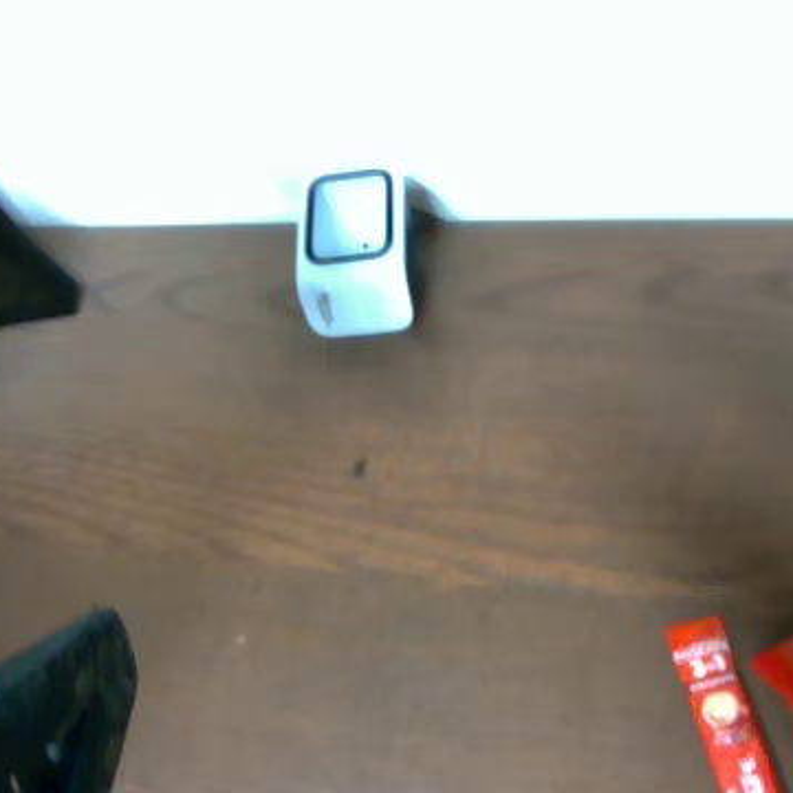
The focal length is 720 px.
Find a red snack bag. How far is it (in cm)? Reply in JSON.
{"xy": [721, 728], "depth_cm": 36.9}
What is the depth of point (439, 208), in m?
0.667
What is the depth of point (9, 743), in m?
0.067
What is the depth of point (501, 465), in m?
0.500
